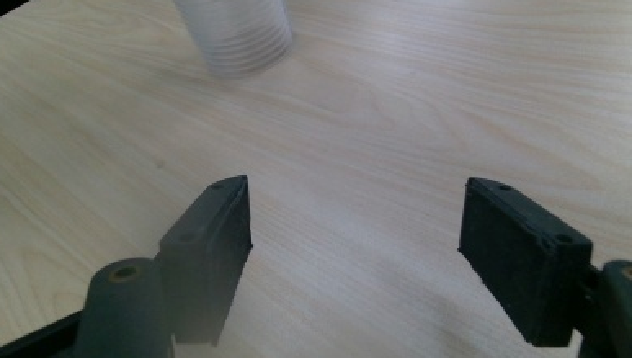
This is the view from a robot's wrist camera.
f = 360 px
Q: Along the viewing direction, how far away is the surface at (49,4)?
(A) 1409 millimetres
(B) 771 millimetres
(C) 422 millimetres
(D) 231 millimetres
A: C
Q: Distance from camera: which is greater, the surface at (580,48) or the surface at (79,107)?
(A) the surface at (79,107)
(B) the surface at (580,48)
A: A
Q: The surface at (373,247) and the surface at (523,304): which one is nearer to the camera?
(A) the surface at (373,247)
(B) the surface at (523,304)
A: B
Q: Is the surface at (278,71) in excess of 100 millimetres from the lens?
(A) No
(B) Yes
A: B
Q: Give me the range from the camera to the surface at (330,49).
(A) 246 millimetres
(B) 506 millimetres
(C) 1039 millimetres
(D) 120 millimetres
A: A
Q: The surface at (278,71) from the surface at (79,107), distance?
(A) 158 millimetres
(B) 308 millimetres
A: A
